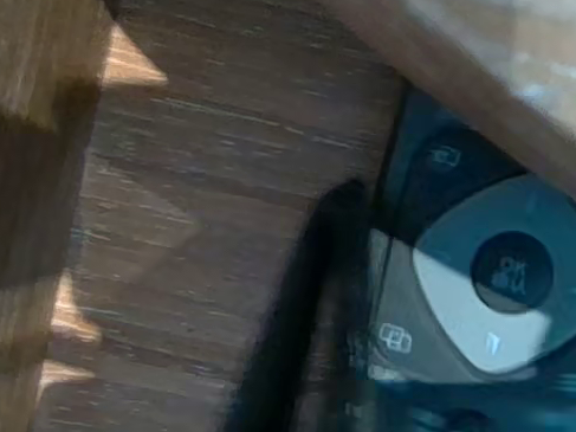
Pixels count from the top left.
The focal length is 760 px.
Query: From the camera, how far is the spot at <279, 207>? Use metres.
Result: 0.148
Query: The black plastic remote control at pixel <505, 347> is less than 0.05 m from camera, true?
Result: No.
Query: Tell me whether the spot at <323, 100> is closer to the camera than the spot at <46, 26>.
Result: No.
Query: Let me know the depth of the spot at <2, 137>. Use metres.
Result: 0.109
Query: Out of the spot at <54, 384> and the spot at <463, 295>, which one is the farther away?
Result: spot at <54, 384>
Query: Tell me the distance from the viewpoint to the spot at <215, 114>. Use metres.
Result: 0.147
